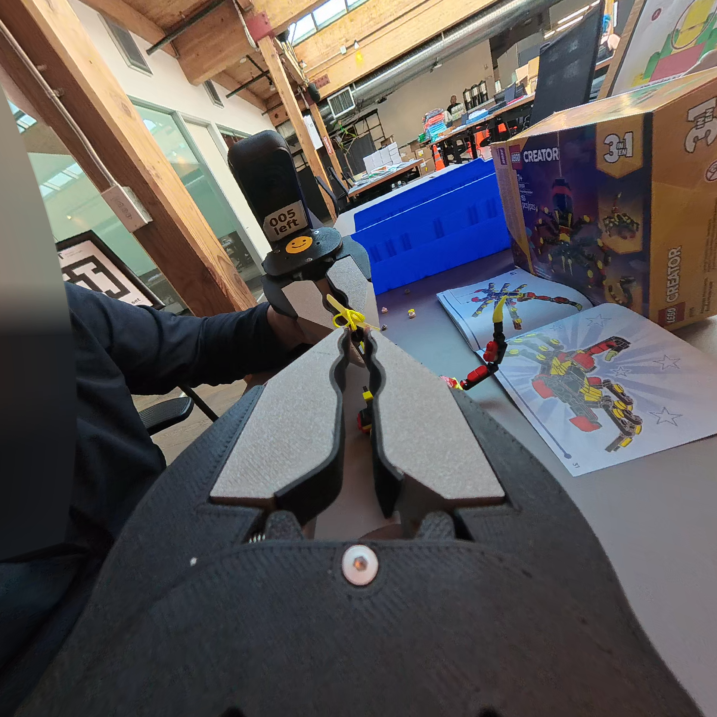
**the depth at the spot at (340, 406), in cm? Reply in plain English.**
The spot at (340, 406) has a depth from the camera of 9.0 centimeters.

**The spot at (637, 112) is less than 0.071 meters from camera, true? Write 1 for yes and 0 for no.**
0

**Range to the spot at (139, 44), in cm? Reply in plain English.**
The distance from the camera to the spot at (139, 44) is 344.1 centimeters.

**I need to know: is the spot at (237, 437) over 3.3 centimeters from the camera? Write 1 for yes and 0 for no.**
1

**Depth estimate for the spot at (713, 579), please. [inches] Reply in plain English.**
Along the camera's viewing axis, the spot at (713, 579) is 4.5 inches out.

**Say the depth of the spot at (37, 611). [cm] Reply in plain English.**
The z-distance from the camera to the spot at (37, 611) is 25.2 centimeters.

